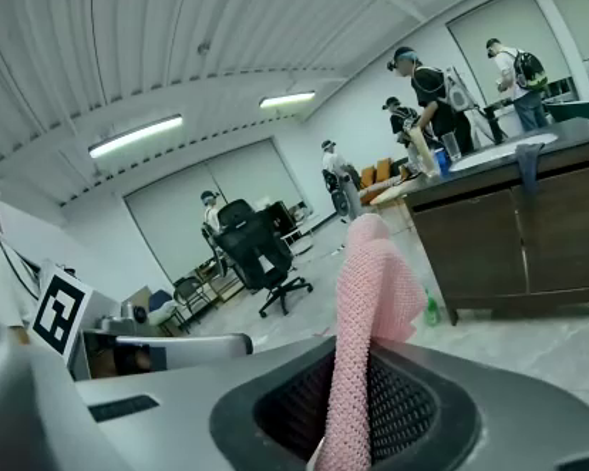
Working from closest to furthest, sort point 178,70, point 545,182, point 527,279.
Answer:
point 545,182
point 527,279
point 178,70

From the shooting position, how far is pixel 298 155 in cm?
531.5

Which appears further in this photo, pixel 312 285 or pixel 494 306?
pixel 312 285

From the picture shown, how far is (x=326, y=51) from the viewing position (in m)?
2.962

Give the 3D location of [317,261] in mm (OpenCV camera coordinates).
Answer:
(334, 375, 3131)

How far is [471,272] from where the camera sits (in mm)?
682

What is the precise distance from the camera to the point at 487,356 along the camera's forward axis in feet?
2.015

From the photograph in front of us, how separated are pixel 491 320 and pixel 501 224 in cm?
56.7

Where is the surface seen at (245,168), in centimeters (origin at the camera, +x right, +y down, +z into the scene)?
(-114.8, -150.4, 490.3)

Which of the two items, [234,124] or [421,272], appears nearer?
[421,272]

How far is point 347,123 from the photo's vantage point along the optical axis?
446.2 cm

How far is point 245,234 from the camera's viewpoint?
1975 millimetres

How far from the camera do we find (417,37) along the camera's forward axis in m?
2.542

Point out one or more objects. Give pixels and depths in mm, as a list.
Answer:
- cloth (377, 282): 98 mm

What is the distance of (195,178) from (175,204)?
2.169 feet

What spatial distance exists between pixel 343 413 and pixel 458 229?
2.705 ft

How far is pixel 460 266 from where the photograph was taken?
0.710 metres

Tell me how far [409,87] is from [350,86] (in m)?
1.312
